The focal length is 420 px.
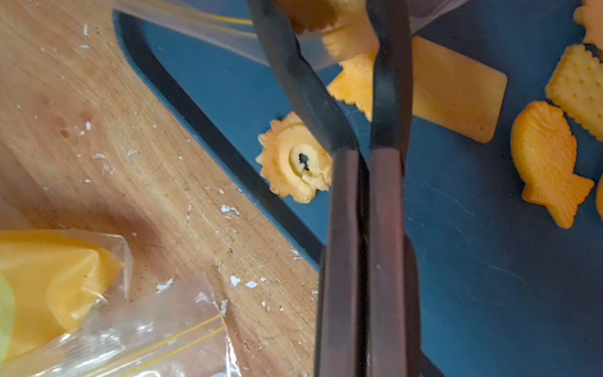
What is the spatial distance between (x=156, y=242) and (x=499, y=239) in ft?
0.577

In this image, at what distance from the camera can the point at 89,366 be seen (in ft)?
0.653

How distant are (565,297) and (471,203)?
76mm

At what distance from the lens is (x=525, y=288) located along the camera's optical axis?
0.214 m

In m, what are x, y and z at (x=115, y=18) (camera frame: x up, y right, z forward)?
(0.070, -0.081, 0.209)

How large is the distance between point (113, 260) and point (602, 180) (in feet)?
0.803

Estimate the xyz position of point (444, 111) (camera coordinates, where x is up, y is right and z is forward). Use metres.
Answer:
(0.037, 0.074, 0.210)

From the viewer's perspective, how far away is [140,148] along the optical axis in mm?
217

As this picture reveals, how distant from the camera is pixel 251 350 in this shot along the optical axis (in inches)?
8.42

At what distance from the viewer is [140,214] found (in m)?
0.215

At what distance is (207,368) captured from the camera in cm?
21.2

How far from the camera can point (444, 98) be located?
21.0cm

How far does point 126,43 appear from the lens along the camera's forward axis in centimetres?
20.7

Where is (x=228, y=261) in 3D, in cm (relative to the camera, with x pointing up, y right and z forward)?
(-3.4, -3.4, 21.6)

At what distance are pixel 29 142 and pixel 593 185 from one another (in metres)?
0.282

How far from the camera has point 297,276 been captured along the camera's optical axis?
0.710ft

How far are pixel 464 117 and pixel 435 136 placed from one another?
0.055ft

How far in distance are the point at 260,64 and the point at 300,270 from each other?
0.320 feet
